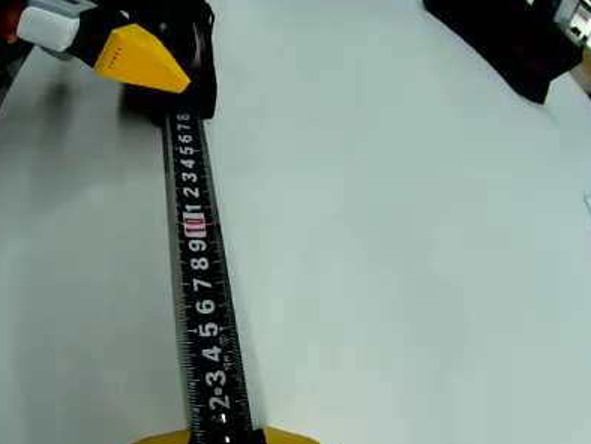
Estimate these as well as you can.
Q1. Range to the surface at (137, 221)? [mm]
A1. Approximately 150 mm.

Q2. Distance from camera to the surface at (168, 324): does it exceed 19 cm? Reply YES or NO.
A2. NO.

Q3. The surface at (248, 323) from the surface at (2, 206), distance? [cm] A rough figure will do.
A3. Approximately 18 cm.

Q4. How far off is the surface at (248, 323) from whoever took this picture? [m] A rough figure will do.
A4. Approximately 0.13 m.

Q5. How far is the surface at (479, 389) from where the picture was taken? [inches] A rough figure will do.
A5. Approximately 5 in.

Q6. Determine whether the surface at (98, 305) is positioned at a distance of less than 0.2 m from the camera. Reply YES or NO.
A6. YES.

